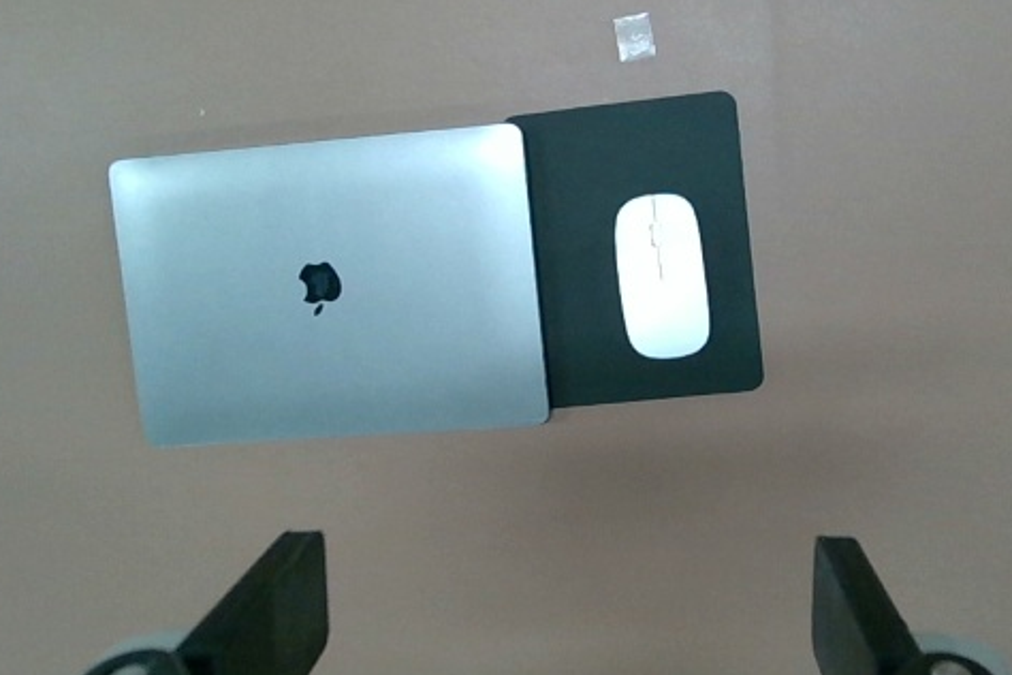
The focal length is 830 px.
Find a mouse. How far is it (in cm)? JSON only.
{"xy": [662, 280], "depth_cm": 57.0}
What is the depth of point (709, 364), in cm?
57.5
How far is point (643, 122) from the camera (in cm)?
56.3
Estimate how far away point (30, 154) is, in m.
0.602
